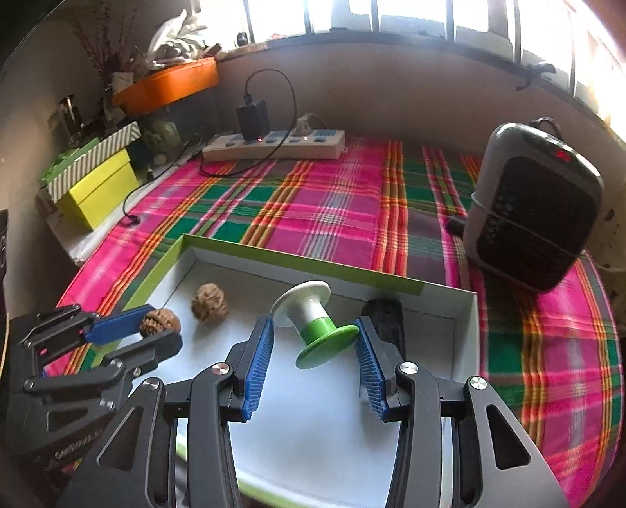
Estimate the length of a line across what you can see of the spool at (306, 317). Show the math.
Actual size ~ 3.8 cm
Endpoints: (287, 290), (334, 357)
Size in the image = sqrt((334 - 287)**2 + (357 - 290)**2) = 82 px
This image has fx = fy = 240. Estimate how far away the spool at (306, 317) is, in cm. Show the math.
Distance from the camera = focal length * actual size / size in the image = 240 * 3.8 / 82 = 11.1 cm
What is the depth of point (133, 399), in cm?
5.4
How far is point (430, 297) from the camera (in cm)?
14.7
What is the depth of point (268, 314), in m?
0.174
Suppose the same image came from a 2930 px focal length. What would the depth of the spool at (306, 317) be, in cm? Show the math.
Distance from the camera = focal length * actual size / size in the image = 2930 * 3.8 / 82 = 135.8 cm
